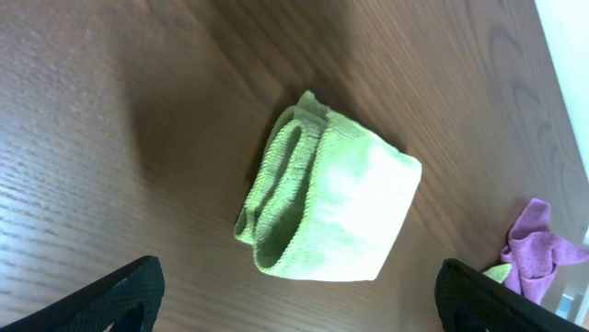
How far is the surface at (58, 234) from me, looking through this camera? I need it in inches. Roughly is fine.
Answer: 6 in.
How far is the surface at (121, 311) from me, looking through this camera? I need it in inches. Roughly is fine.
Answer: 3 in.
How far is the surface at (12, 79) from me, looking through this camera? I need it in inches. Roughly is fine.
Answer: 5 in.
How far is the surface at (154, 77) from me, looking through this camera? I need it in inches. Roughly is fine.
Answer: 7 in.
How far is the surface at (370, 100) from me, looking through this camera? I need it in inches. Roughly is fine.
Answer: 10 in.
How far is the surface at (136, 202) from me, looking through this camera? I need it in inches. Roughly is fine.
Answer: 7 in.
